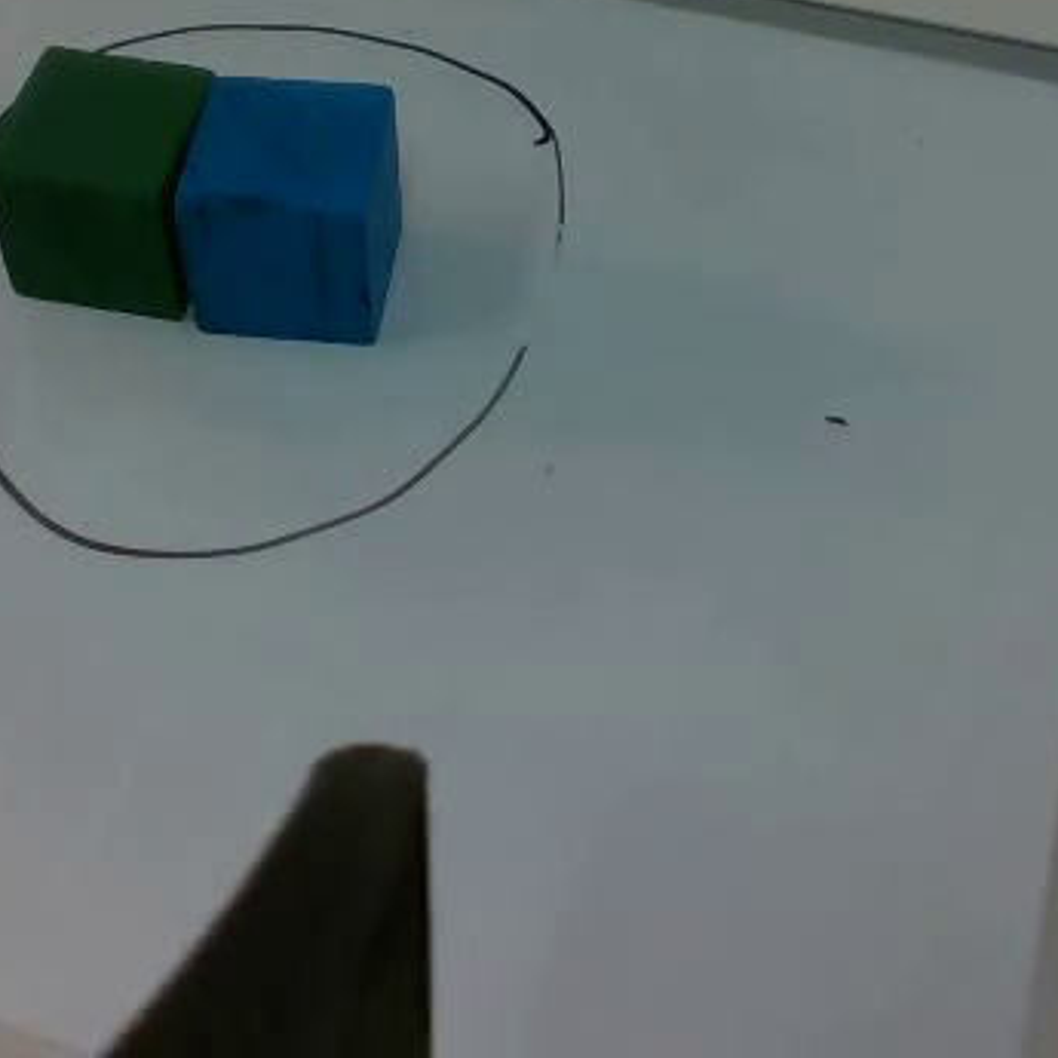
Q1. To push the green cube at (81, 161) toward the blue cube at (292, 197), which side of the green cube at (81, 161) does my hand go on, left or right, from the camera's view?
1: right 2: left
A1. 2

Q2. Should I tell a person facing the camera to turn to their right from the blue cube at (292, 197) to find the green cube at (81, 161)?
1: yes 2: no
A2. 1

